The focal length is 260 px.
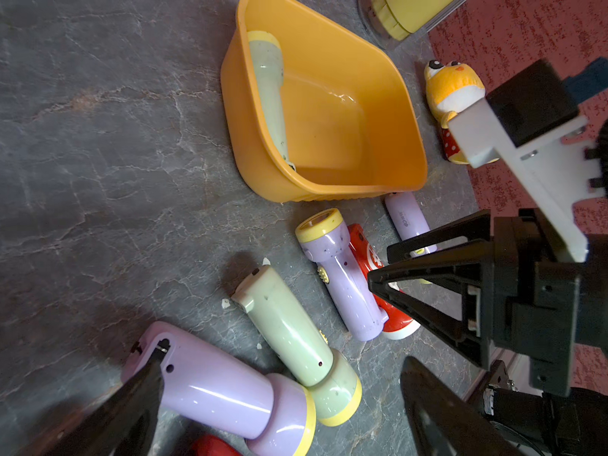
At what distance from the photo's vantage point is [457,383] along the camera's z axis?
1.301 ft

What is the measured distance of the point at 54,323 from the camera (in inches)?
5.06

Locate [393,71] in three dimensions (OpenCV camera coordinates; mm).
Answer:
(108, -179, 321)

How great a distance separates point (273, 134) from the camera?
20.9 centimetres

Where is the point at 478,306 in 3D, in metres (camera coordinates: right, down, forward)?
(0.094, 0.040, 0.148)

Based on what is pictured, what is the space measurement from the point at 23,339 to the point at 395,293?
0.22 m

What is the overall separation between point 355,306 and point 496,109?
0.17 m

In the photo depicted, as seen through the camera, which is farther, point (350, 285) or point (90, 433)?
point (350, 285)

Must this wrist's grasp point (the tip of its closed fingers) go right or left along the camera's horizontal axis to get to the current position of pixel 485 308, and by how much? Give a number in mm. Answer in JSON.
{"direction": "right", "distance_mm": 105}

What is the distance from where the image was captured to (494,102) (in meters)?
0.14

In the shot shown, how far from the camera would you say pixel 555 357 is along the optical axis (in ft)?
0.43

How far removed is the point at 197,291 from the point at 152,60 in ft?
0.57

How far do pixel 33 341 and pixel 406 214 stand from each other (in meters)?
0.36

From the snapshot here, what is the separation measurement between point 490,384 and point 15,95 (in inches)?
24.75

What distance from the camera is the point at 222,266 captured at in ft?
0.65

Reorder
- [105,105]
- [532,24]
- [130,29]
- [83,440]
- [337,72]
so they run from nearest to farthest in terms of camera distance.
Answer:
[83,440], [105,105], [130,29], [337,72], [532,24]

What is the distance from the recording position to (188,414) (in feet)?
0.45

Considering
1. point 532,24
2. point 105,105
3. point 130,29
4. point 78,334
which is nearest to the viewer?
point 78,334

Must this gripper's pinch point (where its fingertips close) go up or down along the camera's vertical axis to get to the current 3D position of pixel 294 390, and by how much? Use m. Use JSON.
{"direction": "down", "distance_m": 0.054}

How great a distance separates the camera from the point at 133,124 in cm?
17.5

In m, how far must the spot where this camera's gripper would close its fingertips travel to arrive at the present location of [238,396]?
0.08

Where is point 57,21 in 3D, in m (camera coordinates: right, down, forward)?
(-0.166, -0.130, 0.156)

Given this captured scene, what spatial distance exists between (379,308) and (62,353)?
0.802 feet

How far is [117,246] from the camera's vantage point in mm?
154

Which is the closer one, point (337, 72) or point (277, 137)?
point (277, 137)

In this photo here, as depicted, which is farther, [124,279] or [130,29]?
[130,29]

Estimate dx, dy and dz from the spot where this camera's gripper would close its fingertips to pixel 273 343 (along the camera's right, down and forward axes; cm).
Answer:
(-1.4, 2.9, 9.1)
